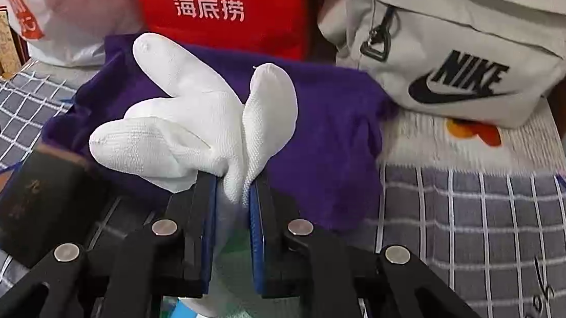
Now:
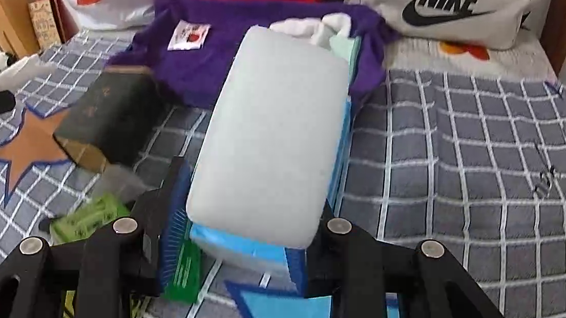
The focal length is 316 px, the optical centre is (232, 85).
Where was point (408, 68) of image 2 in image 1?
[408, 163]
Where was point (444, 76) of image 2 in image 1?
[449, 175]
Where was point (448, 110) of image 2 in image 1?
[449, 224]
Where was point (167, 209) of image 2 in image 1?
on the gripper
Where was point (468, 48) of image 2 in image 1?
[478, 128]
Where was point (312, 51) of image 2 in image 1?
moved
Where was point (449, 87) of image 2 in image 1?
[453, 191]
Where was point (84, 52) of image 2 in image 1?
[28, 94]
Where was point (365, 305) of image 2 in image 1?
on the gripper
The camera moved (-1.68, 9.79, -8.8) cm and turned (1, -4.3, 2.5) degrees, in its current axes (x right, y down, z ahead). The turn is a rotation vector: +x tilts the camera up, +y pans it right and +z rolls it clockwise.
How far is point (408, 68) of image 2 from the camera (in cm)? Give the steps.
Match in image 1: (408, 163)
Lens distortion: too large to triangulate
Estimated depth ≈ 35.6 cm
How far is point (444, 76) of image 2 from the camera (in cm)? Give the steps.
Match in image 1: (449, 175)
Lens distortion: too large to triangulate
Estimated depth ≈ 33.2 cm
